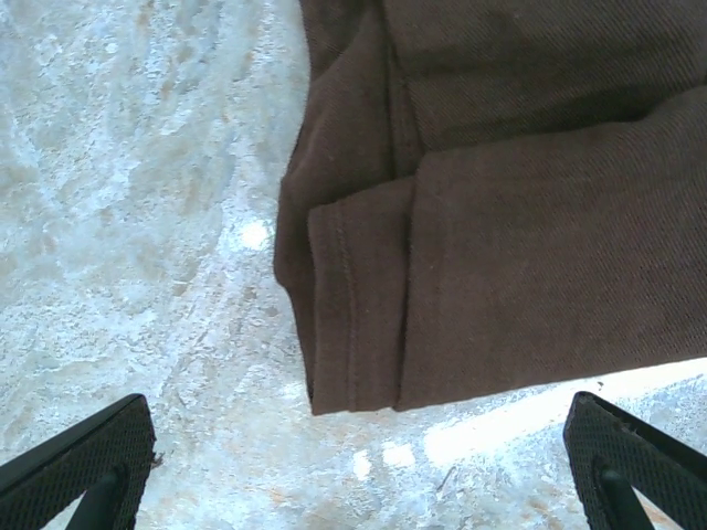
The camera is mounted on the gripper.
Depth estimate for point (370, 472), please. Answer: 20.9cm
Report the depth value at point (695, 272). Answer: 15.2cm
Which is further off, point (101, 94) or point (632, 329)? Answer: point (101, 94)
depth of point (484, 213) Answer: 15.2cm
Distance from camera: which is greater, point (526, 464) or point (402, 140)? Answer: point (526, 464)
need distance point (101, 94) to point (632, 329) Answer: 24.6cm
